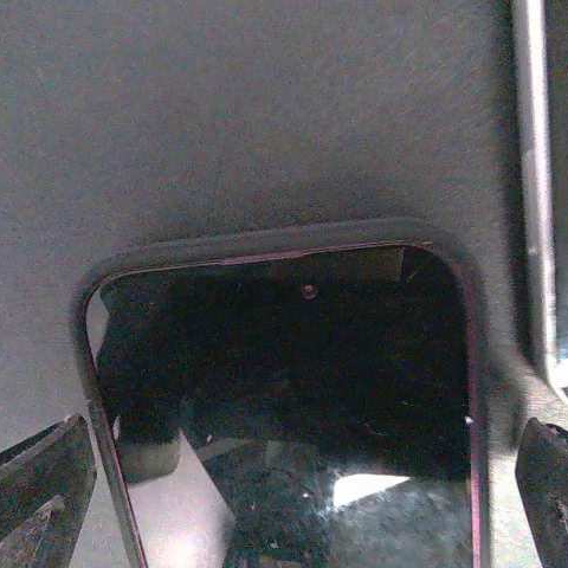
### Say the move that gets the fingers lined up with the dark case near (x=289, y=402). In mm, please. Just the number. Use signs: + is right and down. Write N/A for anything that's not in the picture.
(-3, -14)

